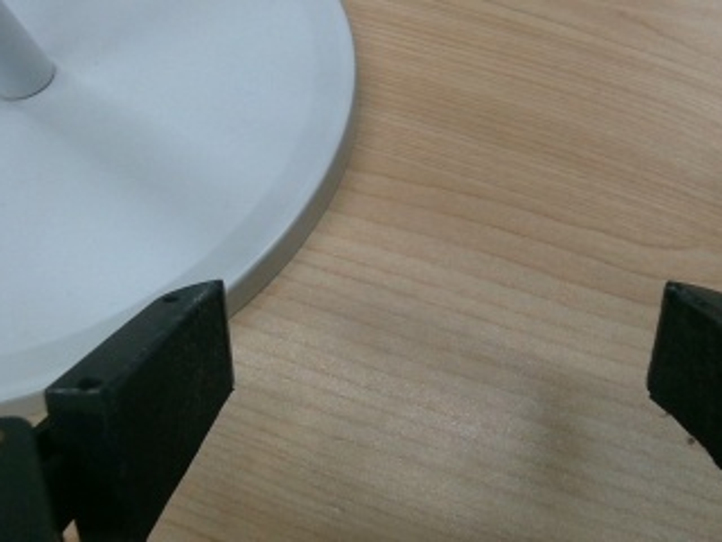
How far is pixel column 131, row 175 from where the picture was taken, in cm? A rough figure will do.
14
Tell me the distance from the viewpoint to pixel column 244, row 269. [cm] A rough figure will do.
13
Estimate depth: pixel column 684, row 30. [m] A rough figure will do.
0.17
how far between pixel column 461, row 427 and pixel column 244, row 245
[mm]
71
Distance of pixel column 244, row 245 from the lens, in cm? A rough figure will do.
13
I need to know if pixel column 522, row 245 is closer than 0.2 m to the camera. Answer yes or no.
yes
